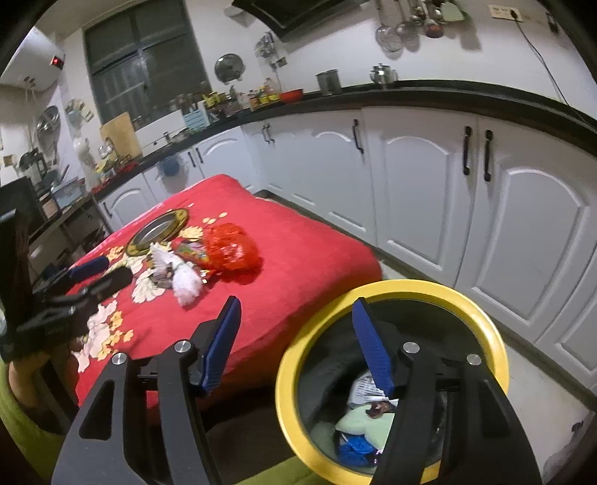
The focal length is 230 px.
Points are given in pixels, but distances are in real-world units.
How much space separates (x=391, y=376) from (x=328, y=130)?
3.008 feet

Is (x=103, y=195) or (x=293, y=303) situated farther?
(x=103, y=195)

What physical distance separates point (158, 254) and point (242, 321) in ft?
0.654

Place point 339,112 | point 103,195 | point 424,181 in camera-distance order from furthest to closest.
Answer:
point 103,195, point 339,112, point 424,181

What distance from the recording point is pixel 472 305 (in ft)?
0.724

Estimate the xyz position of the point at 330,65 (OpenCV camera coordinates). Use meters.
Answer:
(0.224, -1.199, 1.166)

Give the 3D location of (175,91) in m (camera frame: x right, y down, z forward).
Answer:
(-1.161, -1.467, 1.598)

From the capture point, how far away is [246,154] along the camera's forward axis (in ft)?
5.408

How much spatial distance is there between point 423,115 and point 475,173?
0.655 feet

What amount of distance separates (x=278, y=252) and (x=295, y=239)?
33 millimetres

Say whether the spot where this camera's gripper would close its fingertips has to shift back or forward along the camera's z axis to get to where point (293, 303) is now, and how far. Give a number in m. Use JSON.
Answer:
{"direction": "forward", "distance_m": 0.128}

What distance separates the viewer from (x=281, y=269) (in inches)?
11.60

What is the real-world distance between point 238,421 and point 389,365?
0.889 feet

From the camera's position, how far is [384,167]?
0.693m

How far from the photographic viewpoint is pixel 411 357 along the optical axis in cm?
6.8

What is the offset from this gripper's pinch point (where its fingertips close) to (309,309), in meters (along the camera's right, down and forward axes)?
(0.015, 0.042, 0.140)

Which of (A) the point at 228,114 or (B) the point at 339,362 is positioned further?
(A) the point at 228,114

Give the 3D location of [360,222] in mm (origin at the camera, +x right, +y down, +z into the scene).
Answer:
(282, -100, 985)

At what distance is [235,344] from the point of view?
0.745ft

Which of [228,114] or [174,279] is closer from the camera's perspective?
[174,279]

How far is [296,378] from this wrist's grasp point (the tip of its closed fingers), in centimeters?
15.6

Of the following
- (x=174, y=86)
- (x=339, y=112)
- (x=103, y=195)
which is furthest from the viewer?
(x=174, y=86)

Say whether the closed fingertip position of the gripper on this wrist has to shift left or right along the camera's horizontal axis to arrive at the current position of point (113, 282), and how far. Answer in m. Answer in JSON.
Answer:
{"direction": "left", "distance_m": 0.144}

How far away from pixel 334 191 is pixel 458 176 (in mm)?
622

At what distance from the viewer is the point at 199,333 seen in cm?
8.8

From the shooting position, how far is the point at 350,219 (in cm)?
104.4

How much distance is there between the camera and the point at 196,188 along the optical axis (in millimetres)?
656
